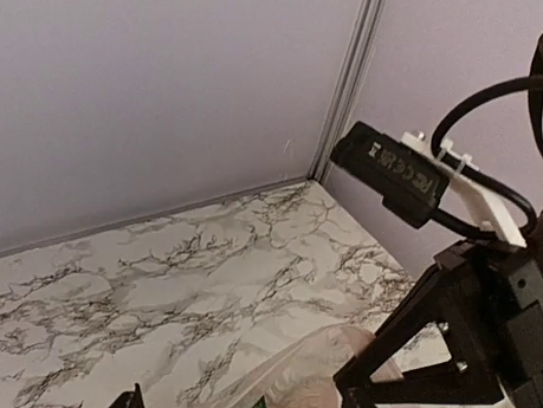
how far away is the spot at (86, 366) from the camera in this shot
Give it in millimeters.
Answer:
Its depth is about 446 millimeters.
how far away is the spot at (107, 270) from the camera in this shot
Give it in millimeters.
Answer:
Its depth is about 572 millimeters.
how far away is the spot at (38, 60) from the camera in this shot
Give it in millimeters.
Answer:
Its depth is about 426 millimeters.
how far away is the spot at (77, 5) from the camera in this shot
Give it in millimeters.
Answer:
Its depth is about 413 millimeters.
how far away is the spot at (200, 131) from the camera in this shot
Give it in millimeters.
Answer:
Its depth is about 660 millimeters.
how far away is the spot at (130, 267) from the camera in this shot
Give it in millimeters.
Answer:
Its depth is about 587 millimeters.
